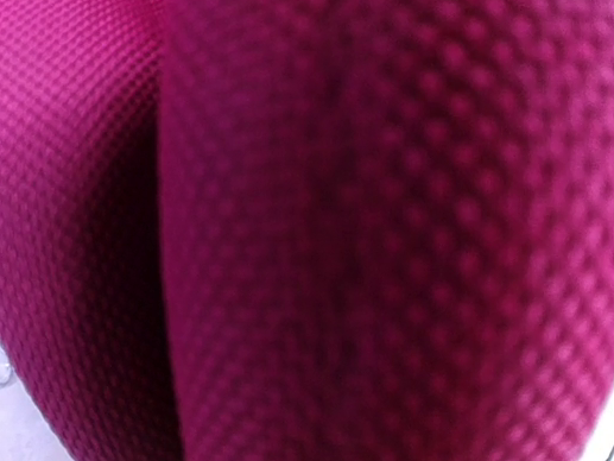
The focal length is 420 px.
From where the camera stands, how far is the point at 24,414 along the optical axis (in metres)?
0.306

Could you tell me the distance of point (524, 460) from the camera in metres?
0.038

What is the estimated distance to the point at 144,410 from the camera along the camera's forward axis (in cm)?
5.3

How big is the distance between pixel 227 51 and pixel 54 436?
0.388 m

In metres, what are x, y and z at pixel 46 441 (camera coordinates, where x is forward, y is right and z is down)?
(0.289, -0.231, 0.185)

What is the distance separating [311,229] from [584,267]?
0.028 m

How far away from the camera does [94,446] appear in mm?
51

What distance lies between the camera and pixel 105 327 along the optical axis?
52 mm

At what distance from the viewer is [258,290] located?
4.2cm

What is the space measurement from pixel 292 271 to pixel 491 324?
0.020 m

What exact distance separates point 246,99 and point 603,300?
0.043 meters

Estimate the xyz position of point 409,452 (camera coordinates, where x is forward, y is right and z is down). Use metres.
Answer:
(0.039, 0.011, 0.023)

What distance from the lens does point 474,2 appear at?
0.111ft

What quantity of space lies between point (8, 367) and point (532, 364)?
47.1cm

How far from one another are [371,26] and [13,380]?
1.495 ft

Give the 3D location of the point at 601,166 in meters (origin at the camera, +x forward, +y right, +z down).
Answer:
(0.035, 0.029, -0.007)

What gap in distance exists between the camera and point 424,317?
38mm

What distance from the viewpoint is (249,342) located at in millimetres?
43
